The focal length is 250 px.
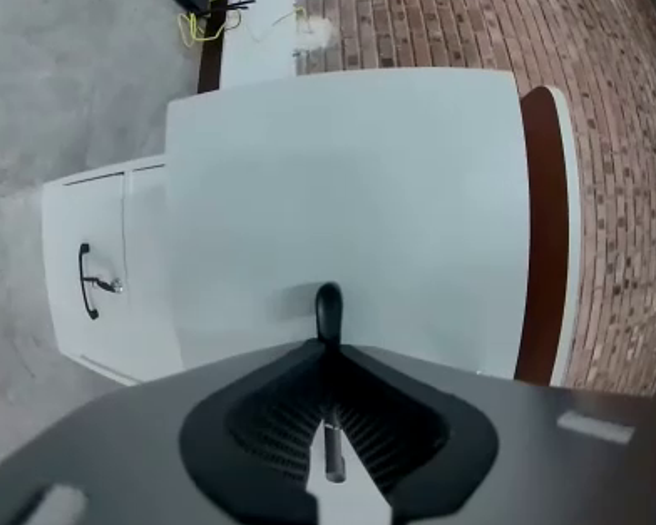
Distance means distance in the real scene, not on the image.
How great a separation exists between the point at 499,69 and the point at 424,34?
29.2 cm

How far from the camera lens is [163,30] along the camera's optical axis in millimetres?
491

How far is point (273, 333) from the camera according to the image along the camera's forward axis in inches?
4.58

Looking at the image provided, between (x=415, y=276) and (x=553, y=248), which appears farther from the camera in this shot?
(x=553, y=248)

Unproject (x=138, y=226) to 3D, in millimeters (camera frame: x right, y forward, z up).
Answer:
(-238, 272, 38)

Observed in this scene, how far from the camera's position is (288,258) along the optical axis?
0.11m

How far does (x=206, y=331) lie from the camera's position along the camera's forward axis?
12.3 centimetres

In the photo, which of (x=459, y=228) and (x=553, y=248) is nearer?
(x=459, y=228)

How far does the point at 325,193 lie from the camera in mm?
102

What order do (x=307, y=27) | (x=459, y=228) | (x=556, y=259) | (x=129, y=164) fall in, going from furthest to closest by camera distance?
(x=307, y=27)
(x=129, y=164)
(x=556, y=259)
(x=459, y=228)

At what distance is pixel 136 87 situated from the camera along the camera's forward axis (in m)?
0.47

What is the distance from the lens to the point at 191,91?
689 millimetres

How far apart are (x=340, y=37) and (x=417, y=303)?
98.1 cm

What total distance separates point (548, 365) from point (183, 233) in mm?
278

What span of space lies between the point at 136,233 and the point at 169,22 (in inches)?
31.07

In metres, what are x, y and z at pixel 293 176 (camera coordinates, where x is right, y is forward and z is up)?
(-0.015, 0.102, 0.036)

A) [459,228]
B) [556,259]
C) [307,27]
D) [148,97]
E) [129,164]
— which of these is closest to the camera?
[459,228]

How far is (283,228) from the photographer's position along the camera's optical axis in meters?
0.11

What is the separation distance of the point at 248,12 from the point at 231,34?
11.8 cm

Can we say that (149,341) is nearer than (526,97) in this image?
No

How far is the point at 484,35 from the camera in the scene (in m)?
0.59

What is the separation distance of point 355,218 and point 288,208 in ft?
0.10

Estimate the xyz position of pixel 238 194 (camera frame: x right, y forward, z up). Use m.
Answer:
(-0.041, 0.107, 0.030)
